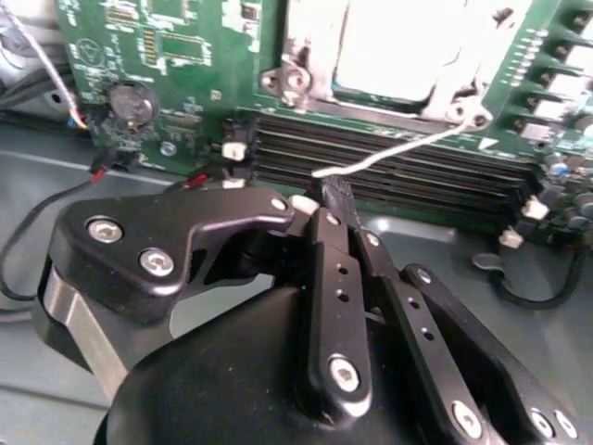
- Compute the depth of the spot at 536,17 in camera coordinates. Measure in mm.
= 132
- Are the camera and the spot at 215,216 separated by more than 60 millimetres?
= Yep
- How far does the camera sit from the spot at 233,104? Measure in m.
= 0.173
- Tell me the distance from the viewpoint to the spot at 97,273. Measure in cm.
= 6.8
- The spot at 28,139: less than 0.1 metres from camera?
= Nope
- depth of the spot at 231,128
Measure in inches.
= 7.0
